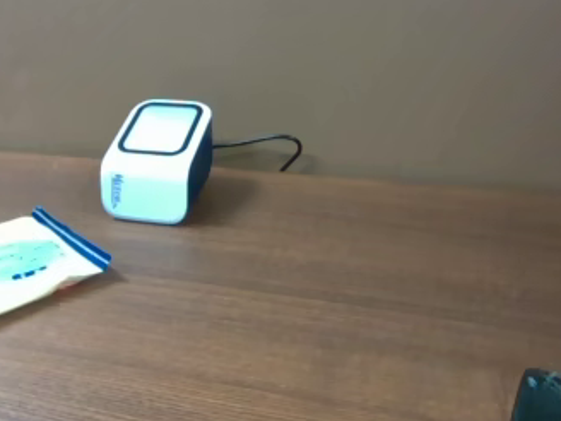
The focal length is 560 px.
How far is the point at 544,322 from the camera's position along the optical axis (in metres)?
0.405

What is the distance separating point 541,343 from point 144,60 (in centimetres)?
48.0

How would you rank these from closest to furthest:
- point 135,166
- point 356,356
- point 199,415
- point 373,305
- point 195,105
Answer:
1. point 199,415
2. point 356,356
3. point 373,305
4. point 135,166
5. point 195,105

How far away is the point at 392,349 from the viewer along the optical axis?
0.378 m

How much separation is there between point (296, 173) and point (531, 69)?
0.849ft

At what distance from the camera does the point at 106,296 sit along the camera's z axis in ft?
1.386

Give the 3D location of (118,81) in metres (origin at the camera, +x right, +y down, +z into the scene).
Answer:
(-0.190, -0.152, 0.635)

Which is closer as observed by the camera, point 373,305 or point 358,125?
point 373,305

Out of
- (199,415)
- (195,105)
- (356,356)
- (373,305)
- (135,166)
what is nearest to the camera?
(199,415)

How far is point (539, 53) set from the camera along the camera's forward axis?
0.544 m

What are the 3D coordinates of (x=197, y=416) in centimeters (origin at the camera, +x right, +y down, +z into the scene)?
(-4.9, 11.9, 32.4)

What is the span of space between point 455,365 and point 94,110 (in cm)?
49.8

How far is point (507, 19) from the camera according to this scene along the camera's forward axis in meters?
0.534

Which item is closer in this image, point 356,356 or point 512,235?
point 356,356

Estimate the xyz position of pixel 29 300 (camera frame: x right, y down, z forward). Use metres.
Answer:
(-0.186, 0.066, 0.402)

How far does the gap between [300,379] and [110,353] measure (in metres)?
0.127

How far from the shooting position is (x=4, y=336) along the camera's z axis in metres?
0.380

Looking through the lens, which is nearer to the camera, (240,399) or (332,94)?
(240,399)

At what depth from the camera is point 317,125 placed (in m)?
0.617

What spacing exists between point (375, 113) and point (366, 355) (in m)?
0.305

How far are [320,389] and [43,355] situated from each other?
0.184m

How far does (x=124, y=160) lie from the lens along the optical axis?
51.4 cm

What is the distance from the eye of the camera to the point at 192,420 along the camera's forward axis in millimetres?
321
